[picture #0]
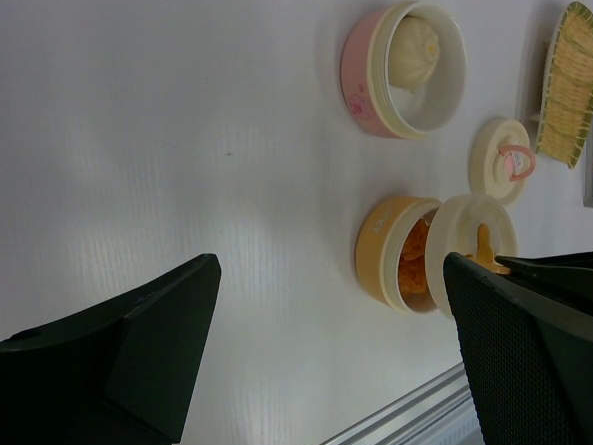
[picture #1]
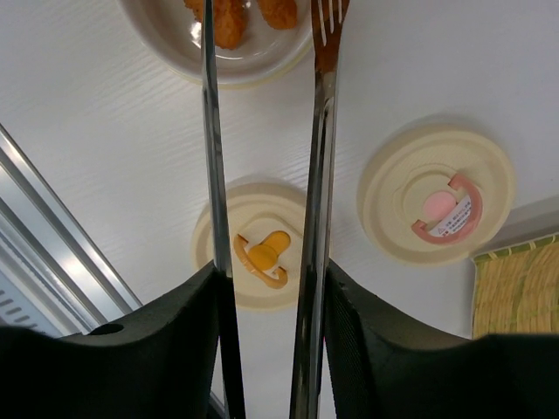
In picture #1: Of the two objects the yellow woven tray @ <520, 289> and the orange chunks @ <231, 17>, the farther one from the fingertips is the yellow woven tray.
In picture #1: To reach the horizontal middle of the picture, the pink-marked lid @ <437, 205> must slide left.
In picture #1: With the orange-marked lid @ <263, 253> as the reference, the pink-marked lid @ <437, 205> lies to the right in the picture.
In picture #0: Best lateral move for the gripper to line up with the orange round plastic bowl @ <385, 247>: right.
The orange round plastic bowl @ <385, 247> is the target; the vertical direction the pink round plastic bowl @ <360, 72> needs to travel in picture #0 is down.
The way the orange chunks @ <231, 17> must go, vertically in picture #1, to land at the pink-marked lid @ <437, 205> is down.
